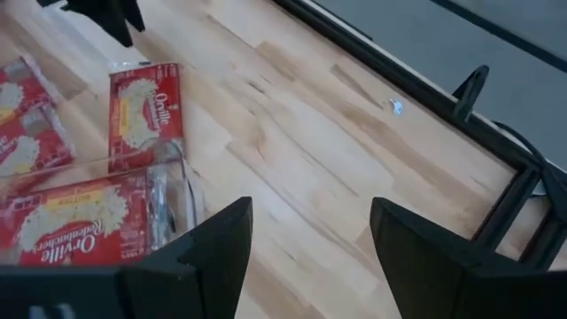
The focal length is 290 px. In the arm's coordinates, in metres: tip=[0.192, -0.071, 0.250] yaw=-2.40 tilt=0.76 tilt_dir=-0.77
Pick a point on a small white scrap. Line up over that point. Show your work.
Small white scrap: at (399, 107)
Where the gripper would land: (309, 261)
Gap right in the picture ≈ 0.138 m
Gap up in the picture ≈ 0.216 m
Picture right, in the arm's axes = (cos(yaw), sin(yaw)) = (cos(-2.40), sin(-2.40)) = (-0.737, -0.675)
Picture up, in the arm's axes = (-sin(yaw), cos(yaw)) = (0.675, -0.737)
Move = gap right × picture right + gap up × picture up = 0.138 × (-0.737, -0.675) + 0.216 × (0.675, -0.737) = (0.044, -0.252) m
New position = tip + move = (0.192, -0.071) + (0.044, -0.252) = (0.236, -0.323) m
Distance to move = √(0.044² + (-0.252)²) = 0.256 m
Lined up before the move (within 0.02 m)? 0.256 ≥ 0.02, so no
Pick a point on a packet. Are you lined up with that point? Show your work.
Packet: at (144, 87)
Where the gripper would land: (309, 261)
Gap right in the picture ≈ -0.245 m
Gap up in the picture ≈ 0.249 m
Picture right, in the arm's axes = (cos(yaw), sin(yaw)) = (cos(-2.40), sin(-2.40)) = (-0.737, -0.675)
Picture up, in the arm's axes = (-sin(yaw), cos(yaw)) = (0.675, -0.737)
Move = gap right × picture right + gap up × picture up = -0.245 × (-0.737, -0.675) + 0.249 × (0.675, -0.737) = (0.349, -0.018) m
New position = tip + move = (0.192, -0.071) + (0.349, -0.018) = (0.541, -0.089) m
Distance to move = √(0.349² + (-0.018)²) = 0.349 m
Lined up (within 0.02 m)? 0.349 ≥ 0.02, so no
